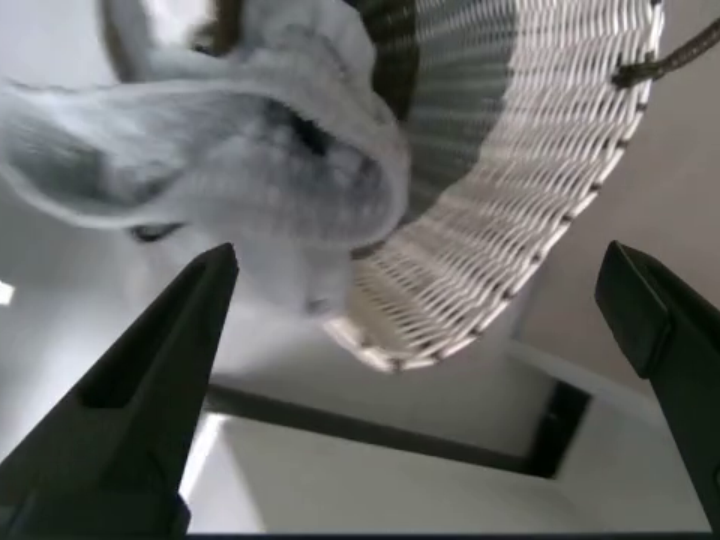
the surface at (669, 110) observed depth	83.3 centimetres
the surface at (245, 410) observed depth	75.6 centimetres
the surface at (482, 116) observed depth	45.4 centimetres
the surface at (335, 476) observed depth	63.4 centimetres
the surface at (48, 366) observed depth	61.9 centimetres
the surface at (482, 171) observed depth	42.3 centimetres
